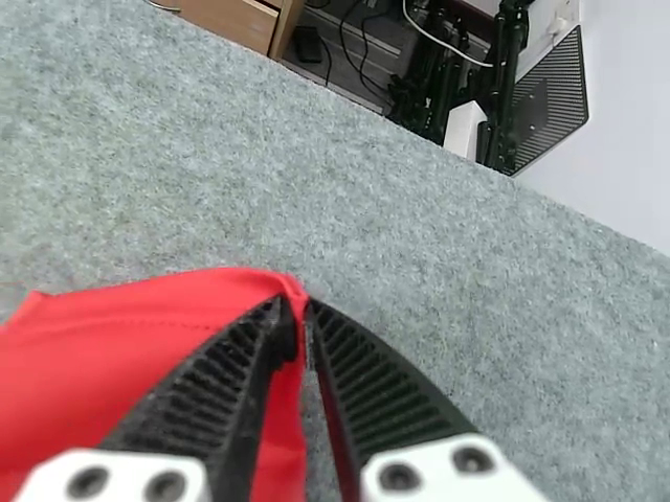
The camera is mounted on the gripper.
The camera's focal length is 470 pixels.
<question>Estimate the distance between the camera and the red shirt at (116, 335). (Unit: m)</question>
<answer>0.145m</answer>
<question>When you look at this photo, can you tell me which of the two, the spot at pixel (417, 413) or the spot at pixel (338, 142), is positioned farther away from the camera that took it?</question>
<answer>the spot at pixel (338, 142)</answer>
<question>What is the distance between the camera and the spot at pixel (643, 266)? (Unit: m)</question>
<answer>0.268m</answer>
<question>i need the depth for the spot at pixel (575, 224)
(Unit: m)</question>
<answer>0.265m</answer>
<question>Say which is more distant from the camera: the spot at pixel (177, 305) or the spot at pixel (92, 91).</question>
<answer>the spot at pixel (92, 91)</answer>
<question>For the log: distance between the red shirt at (116, 335) and the spot at pixel (575, 224)? (Unit: m)</question>
<answer>0.237m</answer>
<question>Camera distance of the spot at pixel (35, 225)? (Unit: m)</question>
<answer>0.176m</answer>
